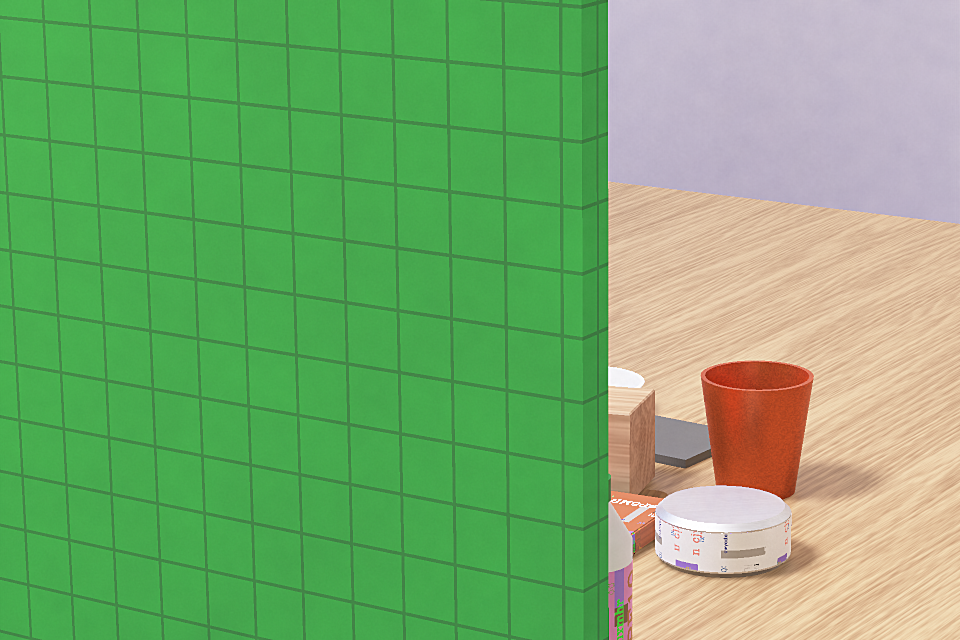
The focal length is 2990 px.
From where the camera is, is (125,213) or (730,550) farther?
(730,550)

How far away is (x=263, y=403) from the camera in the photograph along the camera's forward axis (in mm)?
1286

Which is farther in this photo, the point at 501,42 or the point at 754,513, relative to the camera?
the point at 754,513

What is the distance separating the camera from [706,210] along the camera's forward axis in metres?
2.851

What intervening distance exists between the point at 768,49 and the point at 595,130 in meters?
3.983

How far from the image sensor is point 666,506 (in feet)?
6.135

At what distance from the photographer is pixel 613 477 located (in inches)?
78.00

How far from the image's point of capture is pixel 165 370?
131.3 cm

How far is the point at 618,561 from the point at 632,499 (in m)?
0.302

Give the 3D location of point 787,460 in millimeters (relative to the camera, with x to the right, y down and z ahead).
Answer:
(204, 93, 1983)

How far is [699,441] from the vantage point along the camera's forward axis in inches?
82.73

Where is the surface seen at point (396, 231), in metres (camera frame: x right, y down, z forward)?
(-0.034, -0.036, 1.227)

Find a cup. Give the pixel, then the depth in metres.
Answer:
(757, 423), 1.966 metres

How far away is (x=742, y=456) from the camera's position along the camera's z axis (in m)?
1.977

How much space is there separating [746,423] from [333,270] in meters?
0.761

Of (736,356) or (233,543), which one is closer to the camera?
(233,543)

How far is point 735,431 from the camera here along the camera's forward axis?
1.973m

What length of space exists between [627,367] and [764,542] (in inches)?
19.21
